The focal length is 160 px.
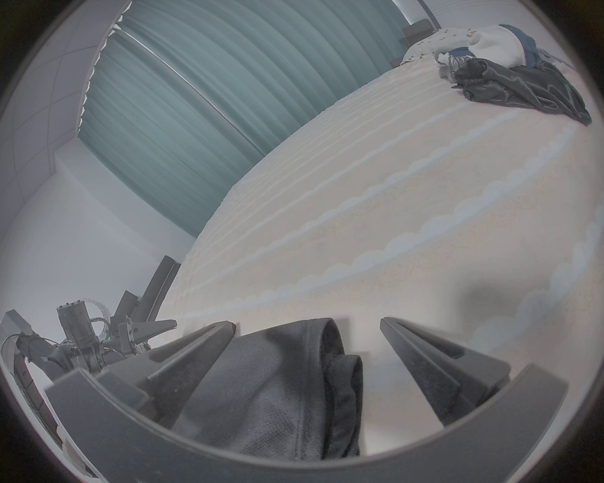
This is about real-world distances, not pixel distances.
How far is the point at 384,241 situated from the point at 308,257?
77mm

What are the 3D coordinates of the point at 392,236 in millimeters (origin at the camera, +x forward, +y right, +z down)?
(116, 71, -4)

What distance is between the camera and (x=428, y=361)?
4.4 centimetres

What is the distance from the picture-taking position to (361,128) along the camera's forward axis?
0.284m

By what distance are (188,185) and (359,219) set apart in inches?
79.58

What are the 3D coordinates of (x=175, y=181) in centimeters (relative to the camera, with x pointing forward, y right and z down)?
(149.1, -143.2, -68.7)

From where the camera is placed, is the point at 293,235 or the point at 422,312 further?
the point at 293,235

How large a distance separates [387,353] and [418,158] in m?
0.184

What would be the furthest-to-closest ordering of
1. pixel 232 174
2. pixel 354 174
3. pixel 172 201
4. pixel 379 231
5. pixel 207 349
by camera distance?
pixel 172 201, pixel 232 174, pixel 354 174, pixel 379 231, pixel 207 349

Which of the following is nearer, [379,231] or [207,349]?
[207,349]

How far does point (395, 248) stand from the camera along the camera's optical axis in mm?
110

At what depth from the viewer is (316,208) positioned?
0.693ft

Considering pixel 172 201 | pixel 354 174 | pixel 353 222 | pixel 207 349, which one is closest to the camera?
pixel 207 349

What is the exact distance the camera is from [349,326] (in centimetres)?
10.0

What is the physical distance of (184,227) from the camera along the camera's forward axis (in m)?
2.009

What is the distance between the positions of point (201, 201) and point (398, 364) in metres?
2.132

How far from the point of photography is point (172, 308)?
1.431ft

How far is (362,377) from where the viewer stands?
73 millimetres

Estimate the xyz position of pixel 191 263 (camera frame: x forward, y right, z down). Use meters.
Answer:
(0.584, -0.448, 0.089)

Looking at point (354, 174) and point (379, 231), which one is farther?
point (354, 174)

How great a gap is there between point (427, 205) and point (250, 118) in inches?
59.66

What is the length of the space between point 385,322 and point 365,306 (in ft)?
0.072

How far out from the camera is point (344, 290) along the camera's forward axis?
0.390 ft
